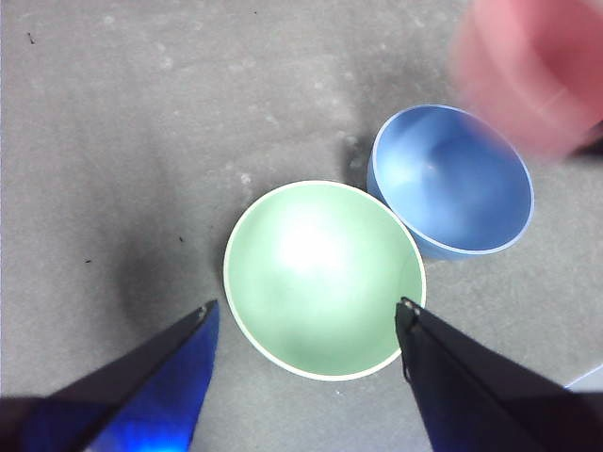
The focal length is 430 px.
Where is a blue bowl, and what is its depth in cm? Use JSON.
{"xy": [455, 183], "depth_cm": 43.9}
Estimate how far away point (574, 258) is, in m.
0.452
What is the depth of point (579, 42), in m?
0.298
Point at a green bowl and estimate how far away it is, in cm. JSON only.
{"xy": [321, 263], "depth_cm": 37.8}
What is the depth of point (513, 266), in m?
0.434
